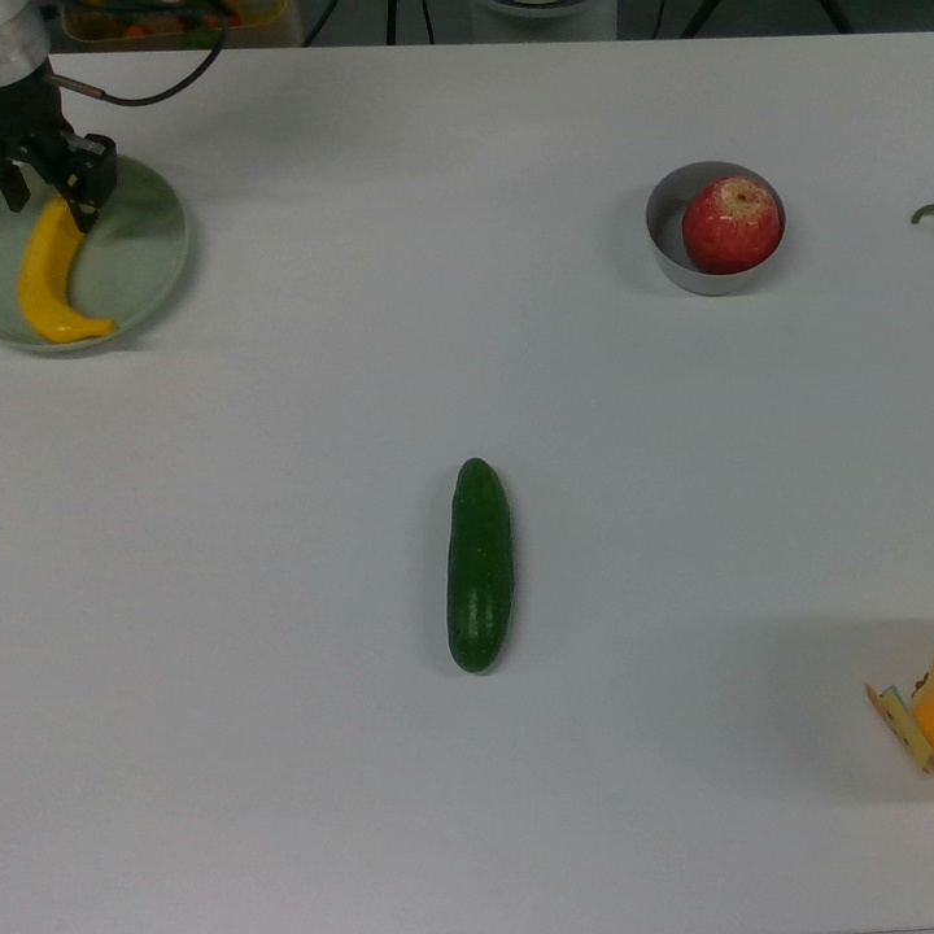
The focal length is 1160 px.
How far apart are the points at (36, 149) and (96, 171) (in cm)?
4.5
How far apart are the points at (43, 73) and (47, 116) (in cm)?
3.1
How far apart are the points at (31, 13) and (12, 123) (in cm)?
8.8
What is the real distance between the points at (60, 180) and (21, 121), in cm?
7.4
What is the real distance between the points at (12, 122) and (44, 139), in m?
0.04
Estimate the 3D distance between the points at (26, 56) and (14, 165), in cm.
17.6
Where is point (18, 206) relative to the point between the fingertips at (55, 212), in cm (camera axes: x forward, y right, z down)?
-0.8, -2.6, -0.3
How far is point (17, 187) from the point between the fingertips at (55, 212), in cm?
3.2
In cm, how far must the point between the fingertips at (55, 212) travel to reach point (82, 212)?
4.0
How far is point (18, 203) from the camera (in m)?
0.95
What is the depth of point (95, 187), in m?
0.89
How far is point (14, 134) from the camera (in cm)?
82.9
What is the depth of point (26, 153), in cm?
86.4
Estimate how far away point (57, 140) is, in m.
0.86
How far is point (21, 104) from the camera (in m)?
0.81
